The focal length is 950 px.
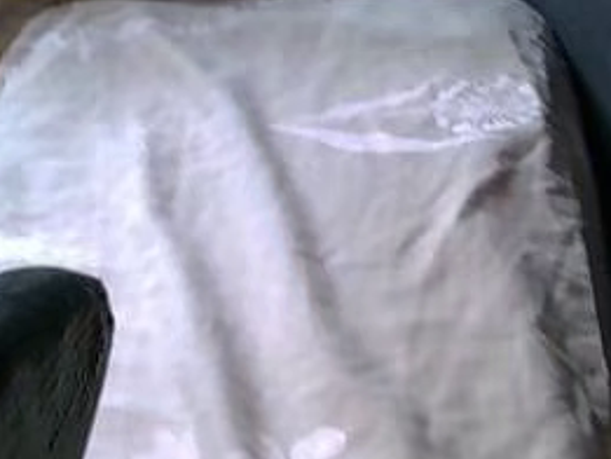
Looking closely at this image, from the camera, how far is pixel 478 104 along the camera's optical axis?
0.522m

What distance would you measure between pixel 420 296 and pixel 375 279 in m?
0.023

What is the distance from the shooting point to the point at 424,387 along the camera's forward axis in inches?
13.68

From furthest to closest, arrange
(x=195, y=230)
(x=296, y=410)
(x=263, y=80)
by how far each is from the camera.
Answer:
(x=263, y=80) > (x=195, y=230) > (x=296, y=410)

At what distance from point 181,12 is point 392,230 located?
0.309 meters

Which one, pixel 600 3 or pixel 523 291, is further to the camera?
pixel 600 3

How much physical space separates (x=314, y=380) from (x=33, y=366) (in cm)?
28.0

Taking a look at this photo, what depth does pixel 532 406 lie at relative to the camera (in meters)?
0.332

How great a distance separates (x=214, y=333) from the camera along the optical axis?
15.26 inches

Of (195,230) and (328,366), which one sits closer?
(328,366)

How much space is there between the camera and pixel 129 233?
458 millimetres

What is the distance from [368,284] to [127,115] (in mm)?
215

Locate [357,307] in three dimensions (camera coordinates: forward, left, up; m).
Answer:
(0.390, -0.022, -0.033)

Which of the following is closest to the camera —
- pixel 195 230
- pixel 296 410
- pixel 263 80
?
pixel 296 410

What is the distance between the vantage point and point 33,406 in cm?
8.1

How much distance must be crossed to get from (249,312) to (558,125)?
22.1 cm

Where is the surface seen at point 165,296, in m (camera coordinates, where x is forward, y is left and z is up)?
(0.413, 0.060, -0.029)

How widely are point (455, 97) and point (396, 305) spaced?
7.30 inches

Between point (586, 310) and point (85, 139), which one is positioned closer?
point (586, 310)

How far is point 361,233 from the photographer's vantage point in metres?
0.435

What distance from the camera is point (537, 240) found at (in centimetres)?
42.0

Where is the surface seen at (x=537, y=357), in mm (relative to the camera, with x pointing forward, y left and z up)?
(351, -89, -49)

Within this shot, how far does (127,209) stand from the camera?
473 millimetres
